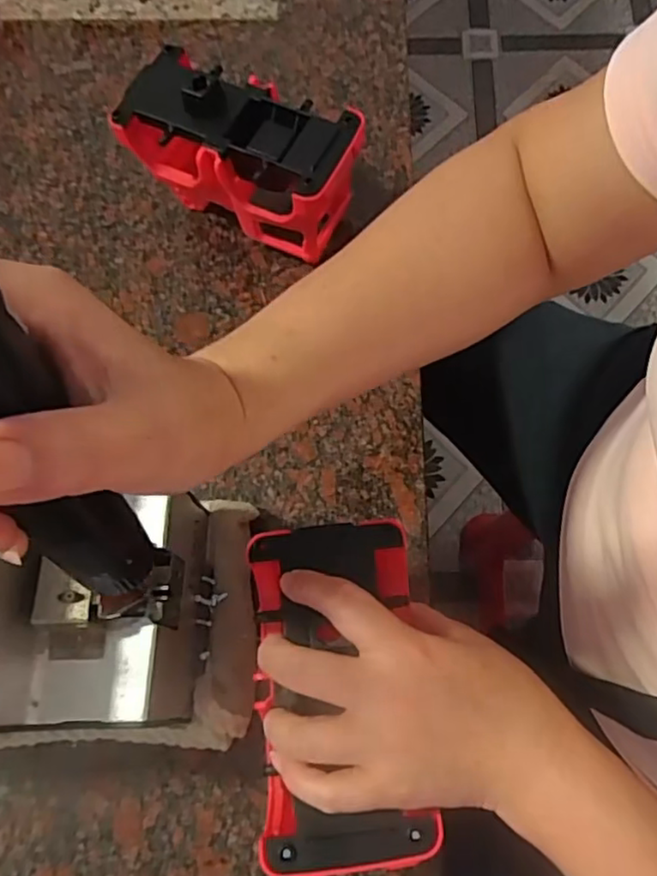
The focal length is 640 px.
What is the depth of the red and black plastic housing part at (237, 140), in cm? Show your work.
Opposite edges: (120, 99), (352, 193)
True size ≈ 17.5 cm
Apparent size = √((352 − 120)² + (193 − 99)²) = 250 px
Depth = focal length × true size / apparent size = 640 × 17.5 / 250 = 44.8 cm
